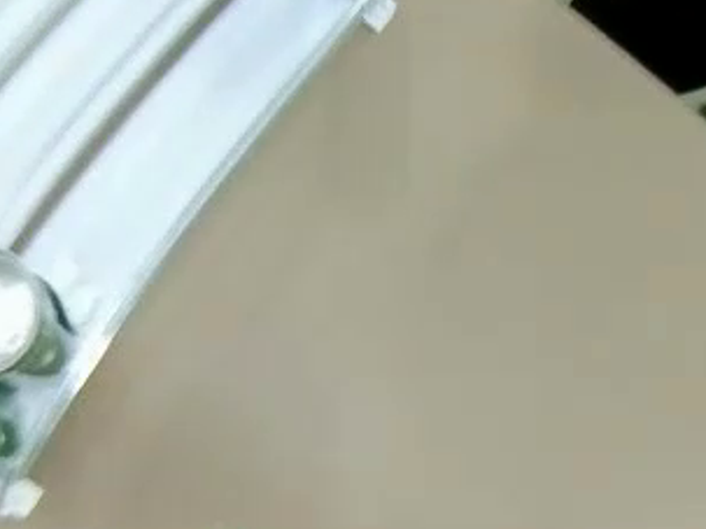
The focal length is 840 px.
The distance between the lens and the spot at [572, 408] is 51 centimetres.
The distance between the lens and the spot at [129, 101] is 49 centimetres.
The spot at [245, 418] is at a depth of 47 centimetres.
